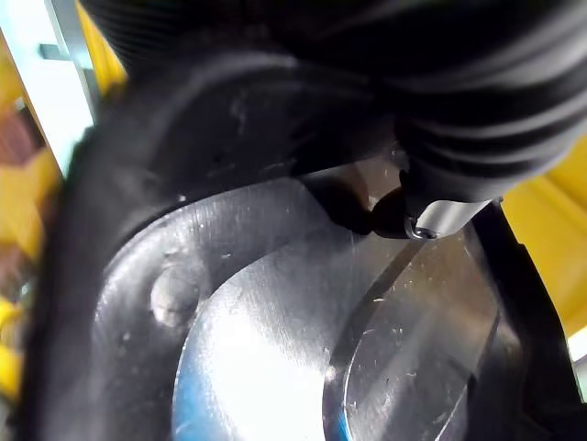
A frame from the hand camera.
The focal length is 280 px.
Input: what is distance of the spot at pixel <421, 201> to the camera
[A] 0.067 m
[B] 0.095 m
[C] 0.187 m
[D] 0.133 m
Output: A
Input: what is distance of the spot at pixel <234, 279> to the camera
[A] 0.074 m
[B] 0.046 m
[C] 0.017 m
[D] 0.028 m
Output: A
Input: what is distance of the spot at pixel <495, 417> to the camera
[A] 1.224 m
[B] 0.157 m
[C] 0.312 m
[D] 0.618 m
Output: B
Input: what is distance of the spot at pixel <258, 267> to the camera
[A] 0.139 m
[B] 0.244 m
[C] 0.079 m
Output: C
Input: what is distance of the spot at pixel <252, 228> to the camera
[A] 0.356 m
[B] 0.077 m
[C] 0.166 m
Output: B
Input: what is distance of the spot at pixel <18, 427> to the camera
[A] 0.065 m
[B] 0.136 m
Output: A
